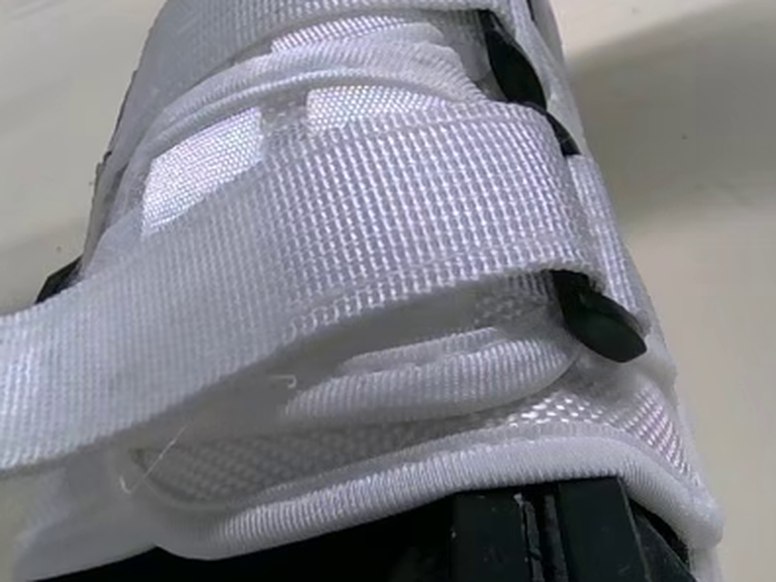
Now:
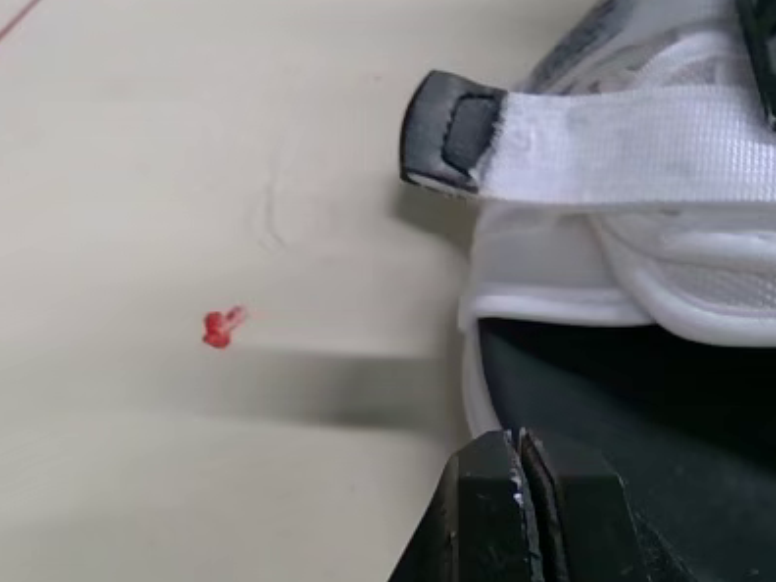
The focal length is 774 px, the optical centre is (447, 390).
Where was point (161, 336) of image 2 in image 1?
out of view
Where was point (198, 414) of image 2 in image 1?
out of view
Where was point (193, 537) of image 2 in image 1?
out of view
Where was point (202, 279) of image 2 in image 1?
out of view
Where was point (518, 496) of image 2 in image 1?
on the gripper
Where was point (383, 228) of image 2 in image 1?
out of view
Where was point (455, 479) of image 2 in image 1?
on the gripper
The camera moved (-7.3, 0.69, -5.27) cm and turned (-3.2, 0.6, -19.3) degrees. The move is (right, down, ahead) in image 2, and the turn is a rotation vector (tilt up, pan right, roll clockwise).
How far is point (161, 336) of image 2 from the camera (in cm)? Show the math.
In image 1: out of view, so can't triangulate
Estimated depth ≈ 18.2 cm
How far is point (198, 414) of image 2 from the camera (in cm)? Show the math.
In image 1: out of view, so can't triangulate
Estimated depth ≈ 16.7 cm
